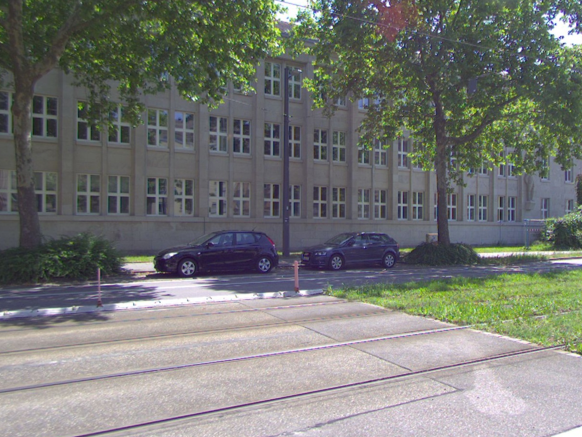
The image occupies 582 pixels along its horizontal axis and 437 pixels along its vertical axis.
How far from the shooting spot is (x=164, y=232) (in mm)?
25401

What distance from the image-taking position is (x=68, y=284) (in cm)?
1329

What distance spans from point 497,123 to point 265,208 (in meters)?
14.6

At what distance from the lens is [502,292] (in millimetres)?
10200

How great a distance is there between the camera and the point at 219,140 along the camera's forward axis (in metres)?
27.7

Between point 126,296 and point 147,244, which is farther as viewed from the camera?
point 147,244

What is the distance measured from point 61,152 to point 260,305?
18499 millimetres

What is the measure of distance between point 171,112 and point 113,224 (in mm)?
6430

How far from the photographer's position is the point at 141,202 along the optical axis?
25.1m

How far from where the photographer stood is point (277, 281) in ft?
43.2

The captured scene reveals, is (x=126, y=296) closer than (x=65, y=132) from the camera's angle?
Yes

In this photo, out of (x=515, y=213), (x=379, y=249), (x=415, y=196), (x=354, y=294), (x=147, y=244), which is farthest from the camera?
(x=515, y=213)

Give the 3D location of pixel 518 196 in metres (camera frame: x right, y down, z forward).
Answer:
(18.65, -1.71, 37.90)

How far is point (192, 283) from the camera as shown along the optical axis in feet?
43.1

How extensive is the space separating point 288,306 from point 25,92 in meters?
10.8

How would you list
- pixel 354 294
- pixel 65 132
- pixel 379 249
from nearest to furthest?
pixel 354 294 → pixel 379 249 → pixel 65 132

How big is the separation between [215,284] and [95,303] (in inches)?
165

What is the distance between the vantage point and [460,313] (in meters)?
7.57

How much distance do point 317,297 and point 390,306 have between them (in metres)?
1.81

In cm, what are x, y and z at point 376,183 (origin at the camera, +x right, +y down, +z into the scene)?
(581, -226, 3193)

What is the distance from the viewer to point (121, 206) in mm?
28524

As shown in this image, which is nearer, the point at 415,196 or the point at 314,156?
the point at 314,156

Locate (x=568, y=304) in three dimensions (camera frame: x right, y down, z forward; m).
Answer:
(5.17, 1.53, 8.56)
